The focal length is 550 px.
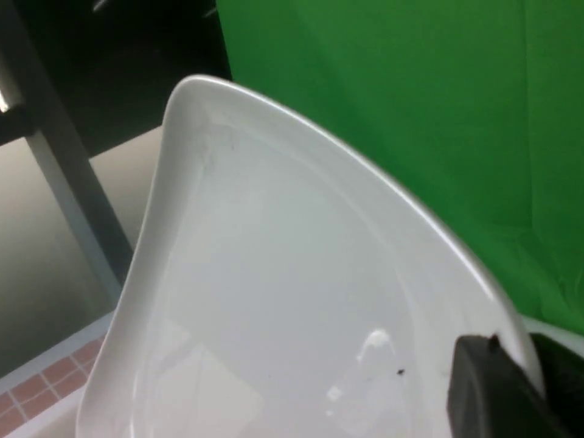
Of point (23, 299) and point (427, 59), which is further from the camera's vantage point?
point (23, 299)

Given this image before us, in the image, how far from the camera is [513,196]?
0.356 meters

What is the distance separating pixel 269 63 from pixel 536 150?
0.255 meters

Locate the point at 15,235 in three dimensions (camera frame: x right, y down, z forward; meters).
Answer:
(-0.330, 0.020, 0.667)

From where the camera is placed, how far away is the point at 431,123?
38.2 cm

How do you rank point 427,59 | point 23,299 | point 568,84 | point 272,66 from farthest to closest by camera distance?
1. point 23,299
2. point 272,66
3. point 427,59
4. point 568,84

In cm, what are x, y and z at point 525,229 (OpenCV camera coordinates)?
(15.3, 0.7, 36.1)

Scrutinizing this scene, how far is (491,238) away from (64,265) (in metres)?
0.538

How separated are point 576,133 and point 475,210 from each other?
0.309ft

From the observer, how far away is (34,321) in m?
0.699

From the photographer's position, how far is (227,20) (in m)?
0.516

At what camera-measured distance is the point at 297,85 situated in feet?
1.573

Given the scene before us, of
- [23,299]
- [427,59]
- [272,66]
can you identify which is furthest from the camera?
[23,299]

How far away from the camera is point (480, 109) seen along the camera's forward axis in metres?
0.347

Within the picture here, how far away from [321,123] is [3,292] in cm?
46.1

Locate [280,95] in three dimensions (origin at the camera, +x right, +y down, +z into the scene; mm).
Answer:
(-11, -112, 505)

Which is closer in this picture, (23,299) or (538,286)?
(538,286)

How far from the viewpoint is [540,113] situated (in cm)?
31.7

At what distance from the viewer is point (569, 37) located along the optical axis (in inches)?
11.30

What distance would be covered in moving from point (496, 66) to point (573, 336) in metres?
0.177

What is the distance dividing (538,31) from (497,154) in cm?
8.0

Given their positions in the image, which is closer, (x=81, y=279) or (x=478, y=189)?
(x=478, y=189)

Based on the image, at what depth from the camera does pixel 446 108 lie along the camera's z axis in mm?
368
